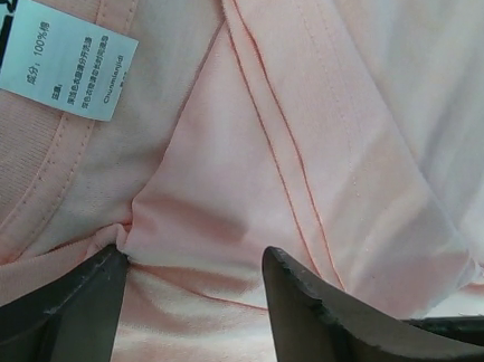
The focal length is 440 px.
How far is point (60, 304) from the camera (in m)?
0.092
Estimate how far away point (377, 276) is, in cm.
20.5
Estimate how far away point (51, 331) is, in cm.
8.2
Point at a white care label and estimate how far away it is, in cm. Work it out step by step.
Pixel: (66, 63)
Opposite edges: (8, 41), (123, 82)
Size in pixels = √((123 - 8)² + (82 - 41)²) = 122 px
Physical size ≈ 3.3 cm
Distance = focal length × physical size / size in pixels = 440 × 3.3 / 122 = 11.9 cm
